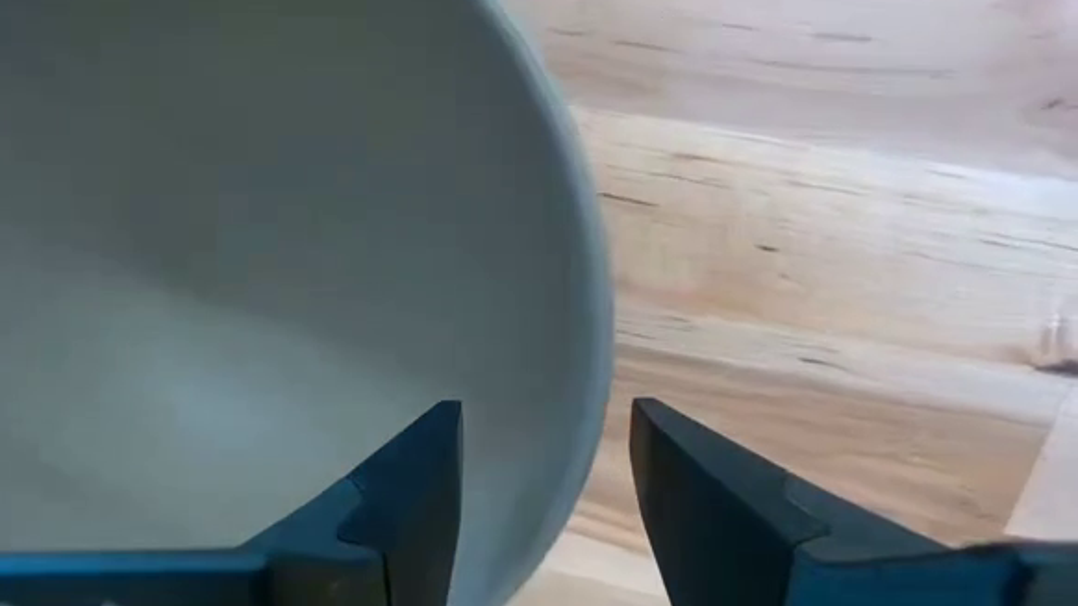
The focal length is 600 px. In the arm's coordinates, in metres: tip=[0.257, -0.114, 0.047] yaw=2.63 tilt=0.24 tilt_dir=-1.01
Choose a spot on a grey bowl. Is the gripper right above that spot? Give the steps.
Grey bowl: at (228, 191)
Where the gripper would land: (580, 338)
Error right in the image ≈ -0.092 m
Error up in the image ≈ 0.039 m
Image right, in the arm's axes = (cos(yaw), sin(yaw)) = (cos(2.63), sin(2.63)) = (-0.872, 0.490)
Image up, in the arm's axes = (-sin(yaw), cos(yaw)) = (-0.490, -0.872)
Move = error right · image right + error up · image up = -0.092 · (-0.872, 0.490) + 0.039 · (-0.490, -0.872) = (0.061, -0.079) m
Goal = tip + move = (0.257, -0.114) + (0.061, -0.079) = (0.318, -0.193) m
Distance to move = √(0.061² + (-0.079)²) = 0.100 m
Lined up (within 0.02 m)? 0.100 ≥ 0.02, so no
